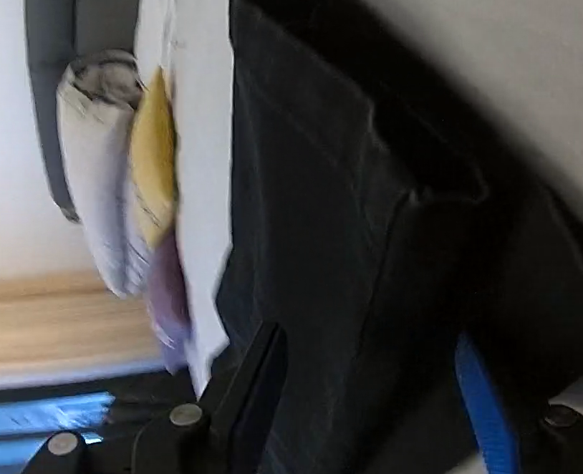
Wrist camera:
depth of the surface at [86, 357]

The depth is 8.3 ft.

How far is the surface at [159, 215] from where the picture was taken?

4.1 ft from the camera.

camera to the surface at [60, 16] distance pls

Estimated at 5.6 ft.

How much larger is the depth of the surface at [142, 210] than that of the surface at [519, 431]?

4.1 ft behind.

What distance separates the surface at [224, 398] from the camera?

0.3 ft.

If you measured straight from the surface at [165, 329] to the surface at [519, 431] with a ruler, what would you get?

Around 4.4 ft, point to point.

